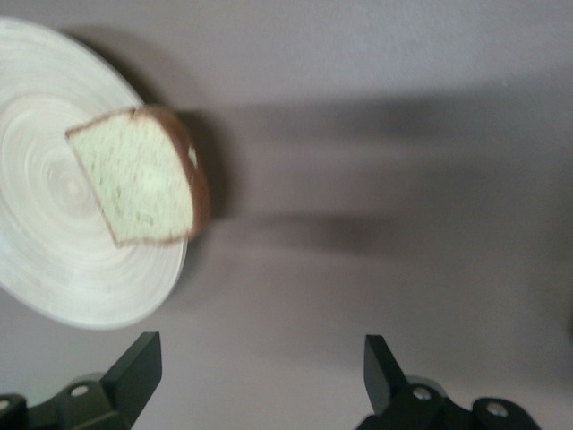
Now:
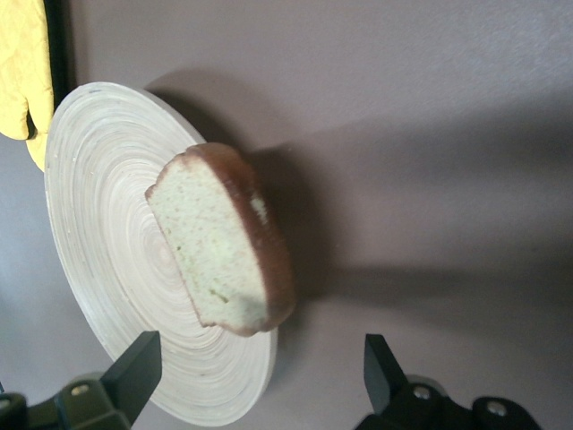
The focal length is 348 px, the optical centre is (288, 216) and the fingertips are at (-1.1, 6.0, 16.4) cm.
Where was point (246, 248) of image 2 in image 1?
[181, 182]
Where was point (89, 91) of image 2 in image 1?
[6, 26]
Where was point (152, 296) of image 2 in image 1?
[54, 224]
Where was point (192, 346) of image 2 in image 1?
[98, 265]
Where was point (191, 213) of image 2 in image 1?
[128, 156]
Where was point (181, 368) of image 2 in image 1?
[84, 287]
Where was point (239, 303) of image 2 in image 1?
[166, 221]
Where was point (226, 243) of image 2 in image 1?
[163, 179]
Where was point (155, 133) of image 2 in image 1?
[82, 80]
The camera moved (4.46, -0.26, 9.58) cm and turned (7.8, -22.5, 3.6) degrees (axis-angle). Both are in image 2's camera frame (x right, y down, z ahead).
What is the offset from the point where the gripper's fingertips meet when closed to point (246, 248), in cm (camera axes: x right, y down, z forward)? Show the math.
In image 1: (181, 182)
Lens distortion: small
Corrected for the turn = (181, 182) rotated by (-7.8, 22.5, -3.6) degrees = (321, 233)
Parallax in x = 321 - 246 = 75 px
Pixels from centre = 321 - 288 = 33 px
Depth = (focal length · move right - pixels from centre · move ahead) / parallax = (348 · 4.46 - 33 · 9.58) / 75 = (1552.08 - 316.14) / 75 = 1235.94 / 75 = 16.5 cm
Right of the camera = (x - centre x) · depth / focal length = (246 - 288) · 16.5 / 348 = -2.0 cm
Down from the camera = (y - centre y) · depth / focal length = (248 - 216) · 16.5 / 348 = 1.5 cm
From the fingertips = (right, down, depth) - fingertips = (-2.0, 1.5, 16.5) - (-1.1, 6.0, 16.4) = (-0.9, -4.5, 0.1) cm
Would the fingertips close on that exact spot? no
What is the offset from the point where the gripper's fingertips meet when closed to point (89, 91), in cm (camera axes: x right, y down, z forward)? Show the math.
In image 1: (6, 26)
Lens distortion: small
Corrected for the turn = (6, 26) rotated by (-7.8, 22.5, -3.6) degrees = (186, 122)
Parallax in x = 186 - 89 = 97 px
Pixels from centre = 186 - 288 = -102 px
Depth = (focal length · move right - pixels from centre · move ahead) / parallax = (348 · 4.46 - (-102) · 9.58) / 97 = (1552.08 - (-977.16)) / 97 = 2529.24 / 97 = 26.1 cm
Right of the camera ≈ -15.2 cm
Down from the camera ≈ -9.5 cm
From the fingertips = (right, down, depth) - fingertips = (-15.2, -9.5, 26.1) - (-1.1, 6.0, 16.4) = (-14.1, -15.5, 9.7) cm
Would the fingertips close on that exact spot? no
